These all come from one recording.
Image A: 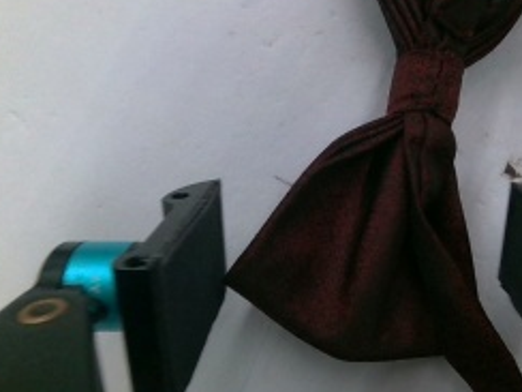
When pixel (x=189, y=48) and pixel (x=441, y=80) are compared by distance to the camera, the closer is pixel (x=441, y=80).
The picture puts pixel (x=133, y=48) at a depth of 13.3 centimetres.
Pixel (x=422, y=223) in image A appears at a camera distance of 9.5 centimetres.
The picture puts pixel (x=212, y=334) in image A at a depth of 11.8 centimetres.
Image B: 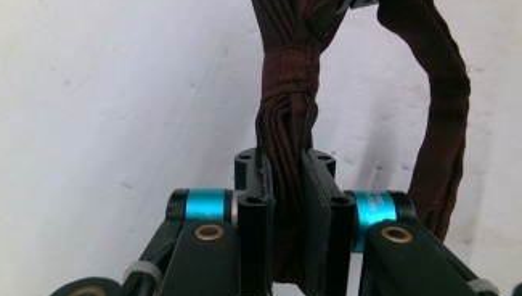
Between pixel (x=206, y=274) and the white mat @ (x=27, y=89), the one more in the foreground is pixel (x=206, y=274).
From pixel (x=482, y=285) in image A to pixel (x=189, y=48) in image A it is 9.9 centimetres.
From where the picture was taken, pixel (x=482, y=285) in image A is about 10.8 centimetres away.
